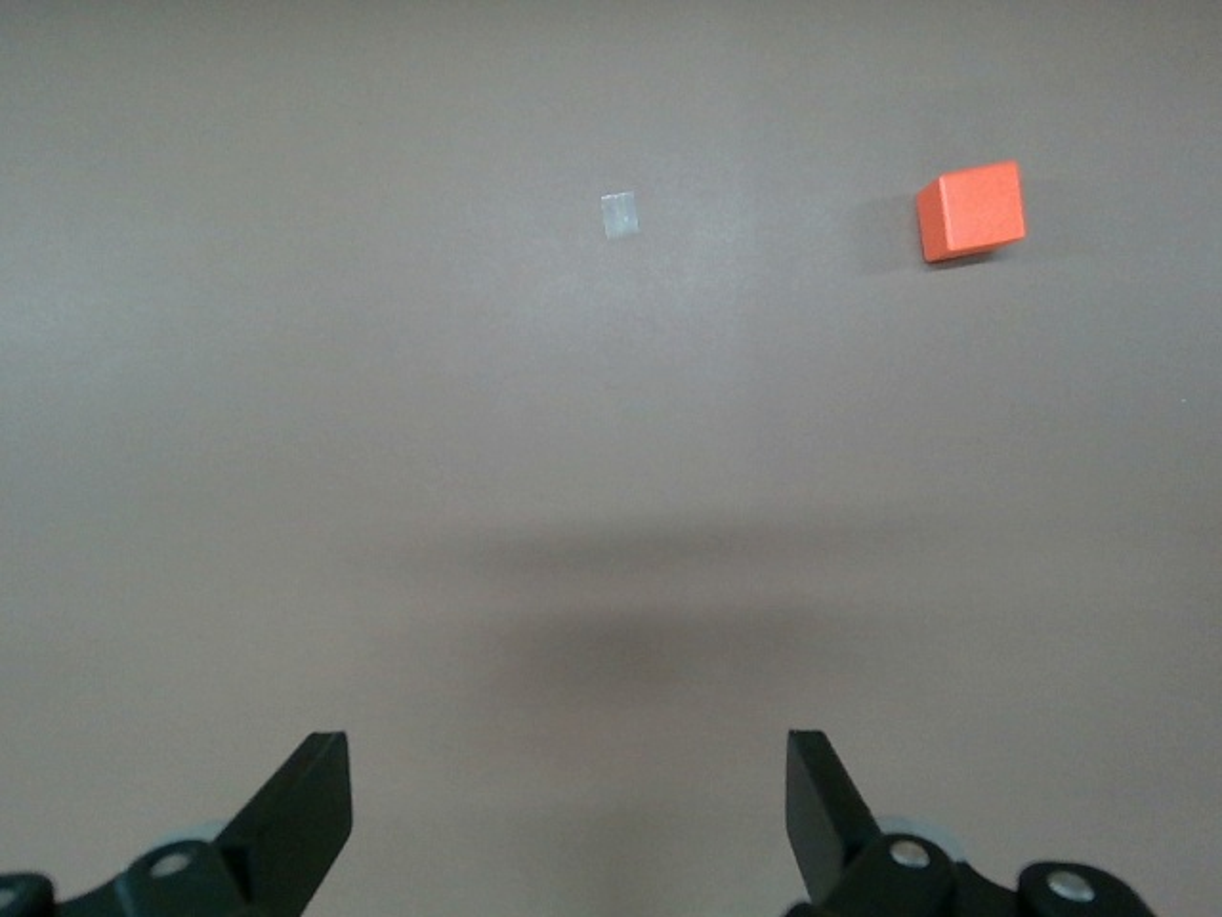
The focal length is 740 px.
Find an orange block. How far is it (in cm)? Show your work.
Position in the image: (970, 209)
Edge pixels: (962, 169), (979, 255)
Apparent size = √((979 − 962)² + (255 − 169)²) = 88 px
Real size ≈ 5.6 cm
Distance from the camera = focal length × real size / apparent size = 740 × 5.6 / 88 = 47.1 cm
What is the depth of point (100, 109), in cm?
55.3
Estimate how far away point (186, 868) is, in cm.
10.2
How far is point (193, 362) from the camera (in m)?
0.575
